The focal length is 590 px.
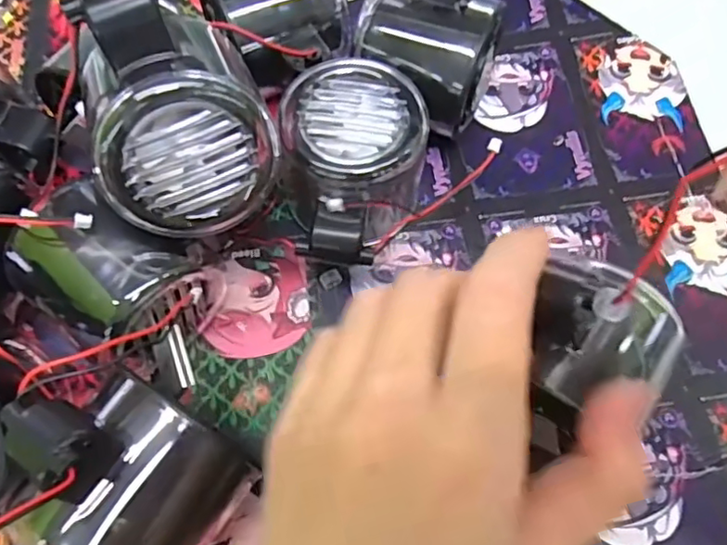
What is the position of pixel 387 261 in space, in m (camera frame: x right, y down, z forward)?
(0.010, -0.005, 0.256)

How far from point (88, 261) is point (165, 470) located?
7.7cm

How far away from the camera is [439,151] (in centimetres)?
27.9

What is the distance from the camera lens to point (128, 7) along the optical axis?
167 mm

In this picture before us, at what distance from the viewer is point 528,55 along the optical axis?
0.298 meters

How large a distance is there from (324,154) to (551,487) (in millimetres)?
136

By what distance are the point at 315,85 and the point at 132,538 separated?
6.51 inches

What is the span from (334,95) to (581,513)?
0.538ft

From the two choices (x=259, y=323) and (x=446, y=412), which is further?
(x=259, y=323)

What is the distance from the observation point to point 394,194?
0.263m

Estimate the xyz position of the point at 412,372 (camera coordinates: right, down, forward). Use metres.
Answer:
(0.011, 0.023, 0.138)

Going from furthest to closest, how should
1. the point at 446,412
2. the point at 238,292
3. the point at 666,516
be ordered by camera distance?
1. the point at 238,292
2. the point at 666,516
3. the point at 446,412

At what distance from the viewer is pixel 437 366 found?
0.136 metres

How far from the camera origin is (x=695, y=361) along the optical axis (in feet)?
0.769

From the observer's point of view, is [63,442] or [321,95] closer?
[63,442]

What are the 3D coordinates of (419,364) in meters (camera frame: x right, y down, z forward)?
(0.013, 0.021, 0.139)

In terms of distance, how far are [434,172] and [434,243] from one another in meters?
0.036

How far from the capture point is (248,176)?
0.645 feet

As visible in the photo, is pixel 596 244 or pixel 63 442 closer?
pixel 63 442

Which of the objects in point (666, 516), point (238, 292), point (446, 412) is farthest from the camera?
point (238, 292)

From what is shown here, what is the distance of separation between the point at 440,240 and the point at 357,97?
0.236 feet

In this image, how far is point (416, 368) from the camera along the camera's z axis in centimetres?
13.8

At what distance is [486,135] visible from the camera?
0.929ft
